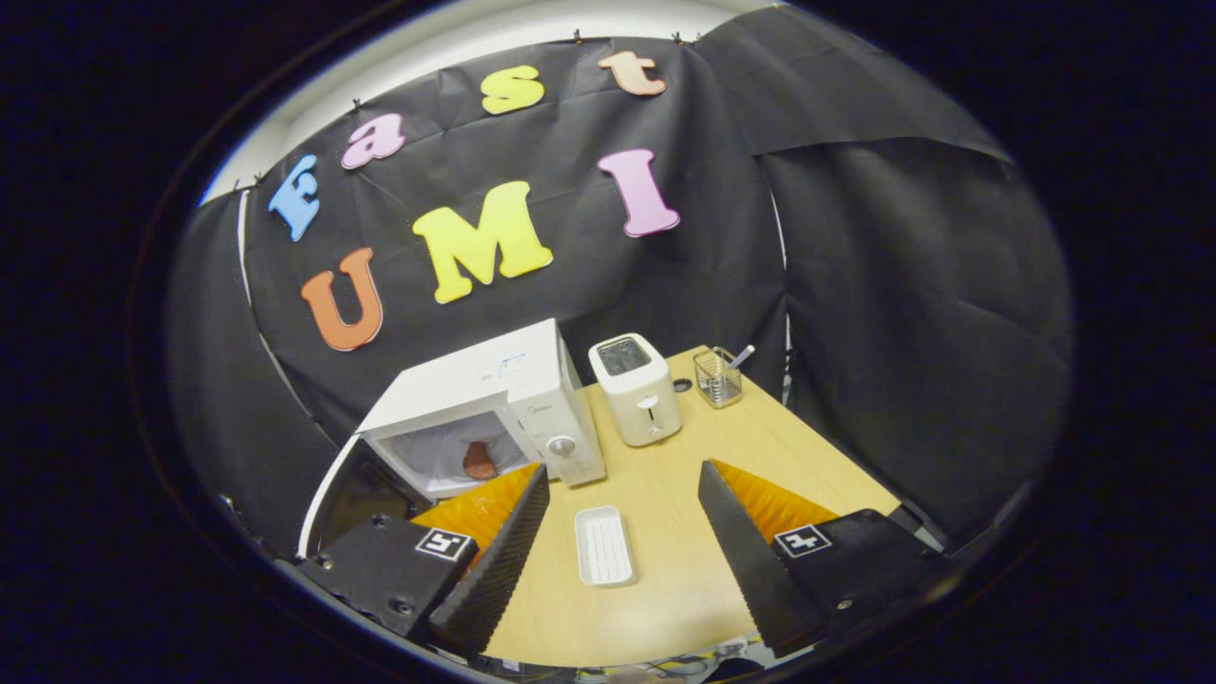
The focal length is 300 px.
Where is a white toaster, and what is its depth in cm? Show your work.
Pixel: (634, 388)
Opposite edges: (607, 400), (669, 376)
Span in pixels = √((669 - 607)² + (400 - 376)²) = 66 px
True span ≈ 11.6 cm
Distance = focal length × true span / span in pixels = 300 × 11.6 / 66 = 52.7 cm
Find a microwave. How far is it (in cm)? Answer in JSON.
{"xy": [503, 381], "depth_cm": 43.6}
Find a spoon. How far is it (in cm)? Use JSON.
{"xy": [744, 356], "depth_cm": 52.7}
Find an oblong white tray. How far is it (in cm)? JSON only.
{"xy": [604, 544], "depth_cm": 36.0}
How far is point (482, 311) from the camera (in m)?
0.82
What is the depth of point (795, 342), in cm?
102.7
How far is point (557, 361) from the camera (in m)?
0.46
